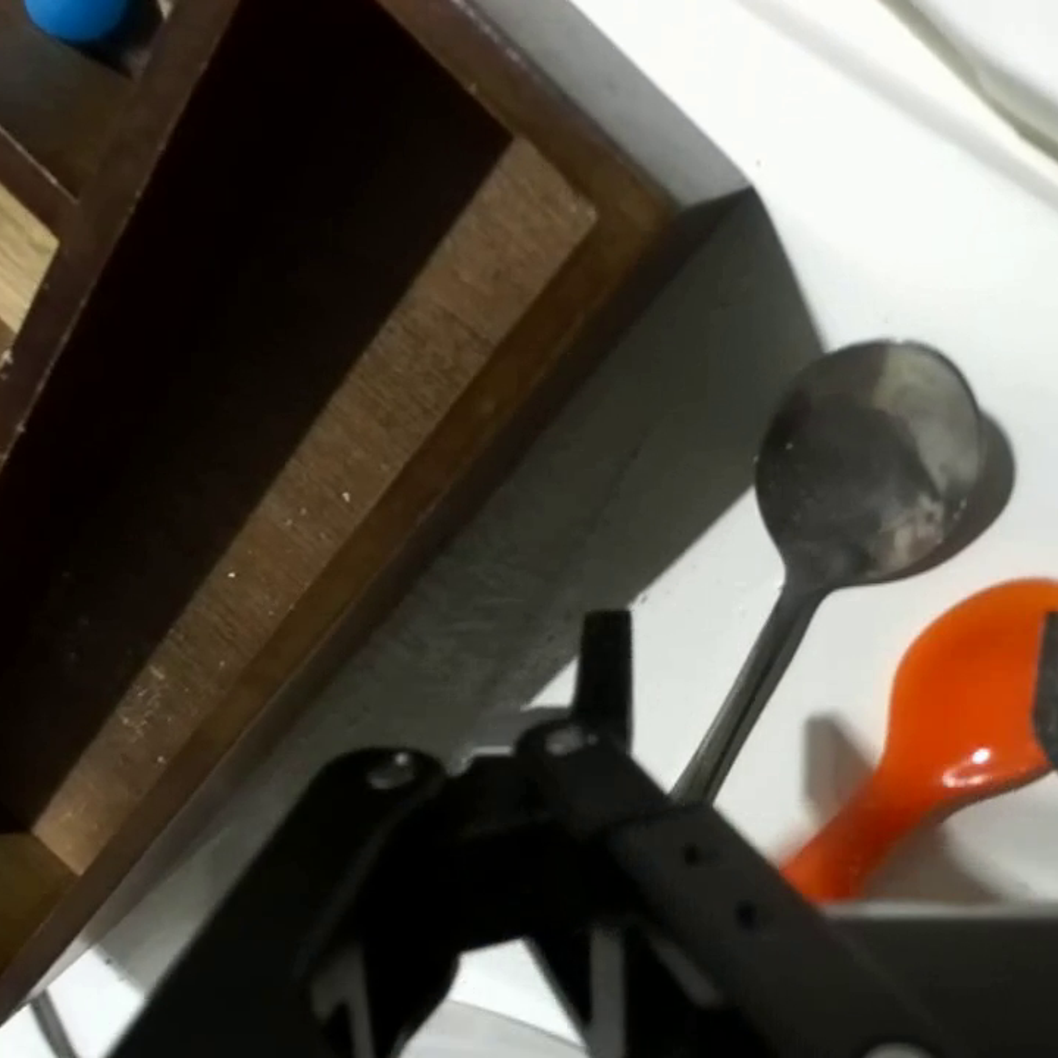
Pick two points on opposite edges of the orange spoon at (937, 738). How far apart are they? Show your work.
True size ≈ 2.9 cm
Edge pixels: (887, 709), (1022, 787)
Size in pixels = √((1022 − 887)² + (787 − 709)²) = 156 px
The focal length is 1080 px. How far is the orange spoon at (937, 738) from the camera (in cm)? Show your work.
Depth = focal length × true size ÷ size in pixels = 1080 × 2.9 ÷ 156 = 20.1 cm
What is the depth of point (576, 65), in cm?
16.1
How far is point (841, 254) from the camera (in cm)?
19.4
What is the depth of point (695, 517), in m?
0.222
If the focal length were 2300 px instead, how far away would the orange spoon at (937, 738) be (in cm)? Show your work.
Depth = focal length × true size ÷ size in pixels = 2300 × 2.9 ÷ 156 = 42.8 cm
